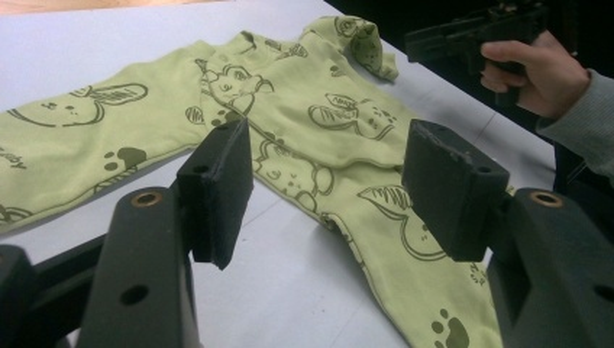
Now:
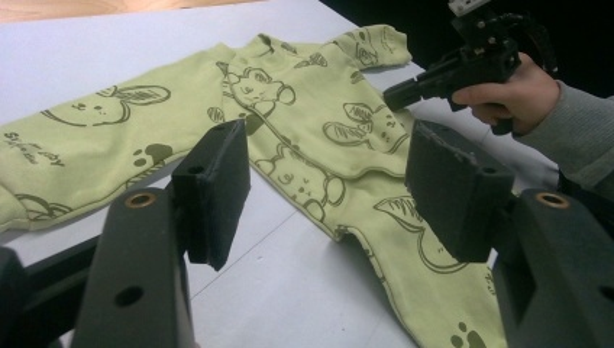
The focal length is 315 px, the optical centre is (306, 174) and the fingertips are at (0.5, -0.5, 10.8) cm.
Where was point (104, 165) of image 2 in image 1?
[72, 168]
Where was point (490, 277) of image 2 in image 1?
[477, 269]
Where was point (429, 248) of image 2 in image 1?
[412, 236]
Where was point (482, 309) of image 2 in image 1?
[464, 296]
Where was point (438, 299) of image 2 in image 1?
[419, 285]
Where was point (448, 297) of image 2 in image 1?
[430, 284]
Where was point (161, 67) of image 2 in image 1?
[138, 65]
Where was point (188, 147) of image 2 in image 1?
[165, 151]
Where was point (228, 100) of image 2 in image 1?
[206, 98]
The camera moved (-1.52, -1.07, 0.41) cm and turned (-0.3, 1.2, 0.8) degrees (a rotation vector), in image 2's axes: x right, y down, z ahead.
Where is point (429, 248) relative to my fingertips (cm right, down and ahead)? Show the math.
Same point in image 1: (412, 236)
Lens distortion: small
With the camera's turn undone = (412, 236) rotated by (0.3, -1.2, -0.8) degrees = (405, 232)
Parallax in x = 405 − 429 = -24 px
Pixels from centre = 405 − 306 = 99 px
Depth = (focal length × move right − pixels from centre × move ahead) / parallax = (315 × (-1.52) − 99 × 0.41) / (-24) = (-478.8 − 40.59) / (-24) = -519.39 / (-24) = 21.6 cm
Right of the camera = (x − centre x) × depth / focal length = (429 − 306) × 21.6 / 315 = 8.4 cm
Down from the camera = (y − centre y) × depth / focal length = (248 − 174) × 21.6 / 315 = 5.1 cm
From the fingertips = (right, down, depth) − fingertips = (8.4, 5.1, 21.6) − (0.5, -0.5, 10.8) = (7.9, 5.6, 10.8) cm
Is that point where the fingertips would close? no
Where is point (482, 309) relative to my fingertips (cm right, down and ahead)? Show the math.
Same point in image 1: (464, 296)
Lens distortion: small
With the camera's turn undone = (464, 296) rotated by (0.3, -1.2, -0.8) degrees = (457, 291)
Parallax in x = 457 − 482 = -25 px
Pixels from centre = 457 − 306 = 151 px
Depth = (focal length × move right − pixels from centre × move ahead) / parallax = (315 × (-1.52) − 151 × 0.41) / (-25) = (-478.8 − 61.91) / (-25) = -540.71 / (-25) = 21.6 cm
Right of the camera ≈ 12.2 cm
Down from the camera ≈ 9.4 cm
From the fingertips = (right, down, depth) − fingertips = (12.2, 9.4, 21.6) − (0.5, -0.5, 10.8) = (11.7, 9.9, 10.8) cm
Is that point where the fingertips would close? no
